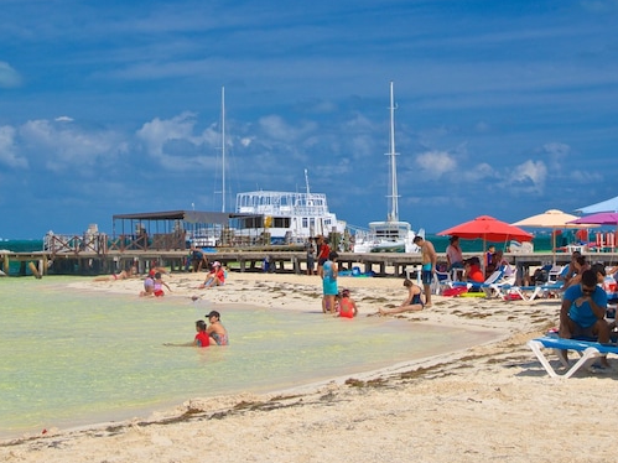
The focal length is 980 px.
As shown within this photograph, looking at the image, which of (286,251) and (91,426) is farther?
(286,251)

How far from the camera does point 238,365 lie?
14061 mm

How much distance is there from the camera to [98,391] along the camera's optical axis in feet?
39.5

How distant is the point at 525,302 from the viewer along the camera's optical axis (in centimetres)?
2067

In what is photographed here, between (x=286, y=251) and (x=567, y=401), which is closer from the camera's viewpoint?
(x=567, y=401)

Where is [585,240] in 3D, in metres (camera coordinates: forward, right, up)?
(42.42, 11.94, -0.40)

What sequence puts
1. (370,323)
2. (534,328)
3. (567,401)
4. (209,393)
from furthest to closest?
(370,323), (534,328), (209,393), (567,401)

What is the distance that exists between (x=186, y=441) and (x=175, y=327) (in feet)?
42.8

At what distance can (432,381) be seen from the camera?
32.6ft

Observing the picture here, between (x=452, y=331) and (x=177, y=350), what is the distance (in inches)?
200

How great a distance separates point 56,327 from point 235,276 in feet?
53.2

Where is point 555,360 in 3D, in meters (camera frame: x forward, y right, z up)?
(10.79, 2.69, -1.41)

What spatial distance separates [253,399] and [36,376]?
4538 mm

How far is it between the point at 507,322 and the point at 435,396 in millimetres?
9621

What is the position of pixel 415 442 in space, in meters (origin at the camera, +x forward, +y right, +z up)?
(7.05, 0.76, -1.50)

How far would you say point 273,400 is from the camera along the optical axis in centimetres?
990

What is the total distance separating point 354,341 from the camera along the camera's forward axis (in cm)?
1688

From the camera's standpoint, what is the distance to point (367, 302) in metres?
24.6

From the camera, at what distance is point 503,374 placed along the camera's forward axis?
33.3 feet

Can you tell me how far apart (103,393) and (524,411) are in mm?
5767

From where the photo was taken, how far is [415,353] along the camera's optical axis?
577 inches

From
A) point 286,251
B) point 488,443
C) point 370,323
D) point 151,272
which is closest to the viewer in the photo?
point 488,443

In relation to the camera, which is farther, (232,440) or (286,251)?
(286,251)
